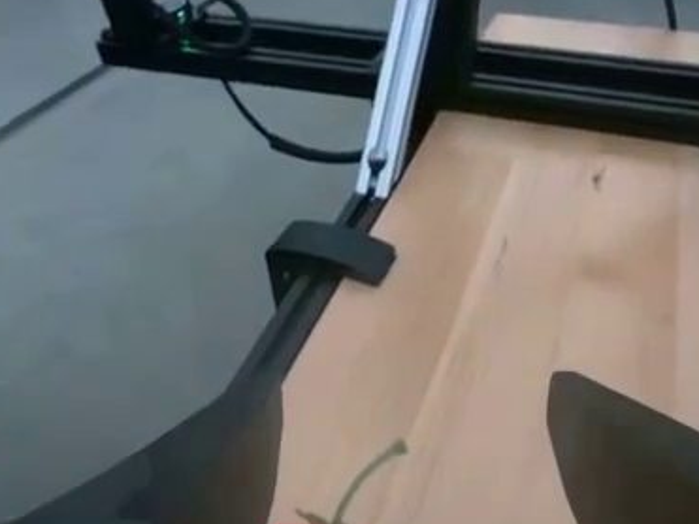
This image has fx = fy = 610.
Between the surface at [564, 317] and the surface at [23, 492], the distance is 1.160 meters.
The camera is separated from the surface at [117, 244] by 1.688 meters.
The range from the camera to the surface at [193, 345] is 1.369 meters.
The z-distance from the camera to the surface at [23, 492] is 1.111 meters.
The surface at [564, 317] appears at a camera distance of 0.270 meters.
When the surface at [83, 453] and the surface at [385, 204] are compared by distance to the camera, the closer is the surface at [385, 204].
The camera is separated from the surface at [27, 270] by 1.624 meters.
